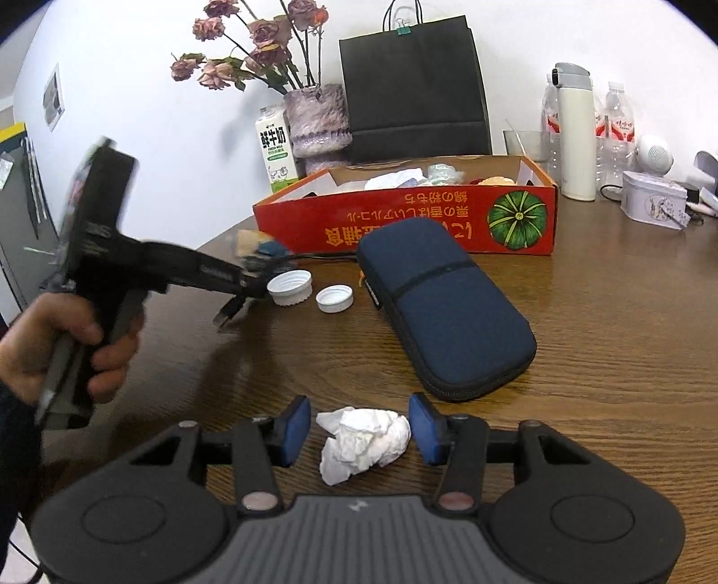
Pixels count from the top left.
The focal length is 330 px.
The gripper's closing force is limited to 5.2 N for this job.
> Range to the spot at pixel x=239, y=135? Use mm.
758
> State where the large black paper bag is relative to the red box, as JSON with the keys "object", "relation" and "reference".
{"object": "black paper bag", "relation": "behind", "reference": "red box"}
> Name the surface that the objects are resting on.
Brown wood-grain tabletop
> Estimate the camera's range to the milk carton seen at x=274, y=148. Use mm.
641
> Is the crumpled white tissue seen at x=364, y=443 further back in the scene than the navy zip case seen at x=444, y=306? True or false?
false
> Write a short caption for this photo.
Gripper approaching crumpled tissue on a cluttered table
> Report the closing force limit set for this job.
5.2 N
